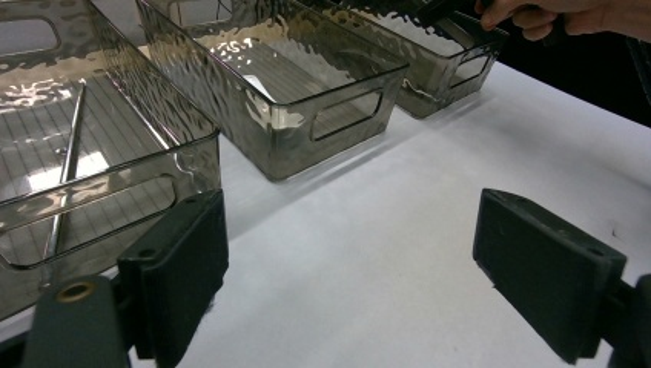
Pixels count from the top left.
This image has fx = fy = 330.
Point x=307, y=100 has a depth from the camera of 24 cm.
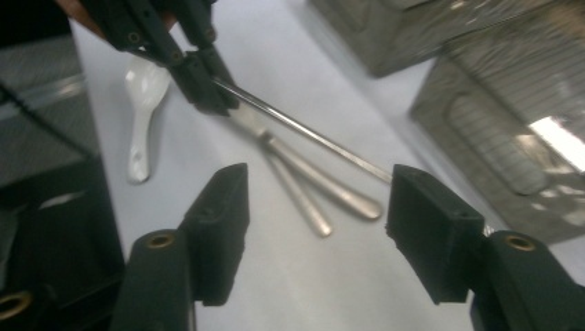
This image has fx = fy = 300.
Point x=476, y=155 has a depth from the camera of 23 cm.
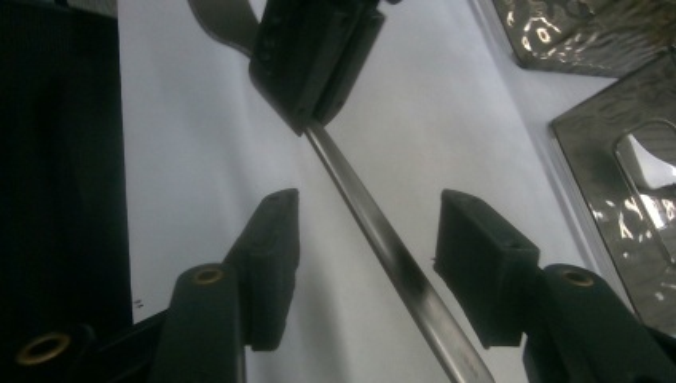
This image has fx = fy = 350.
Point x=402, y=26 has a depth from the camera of 23 cm.
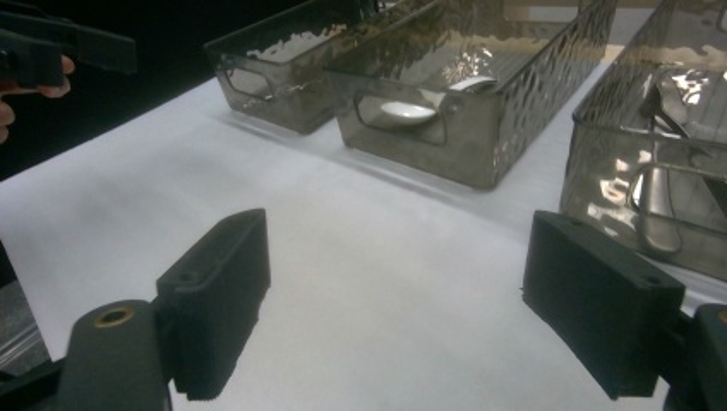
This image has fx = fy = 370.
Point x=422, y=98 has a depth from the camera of 25 cm.
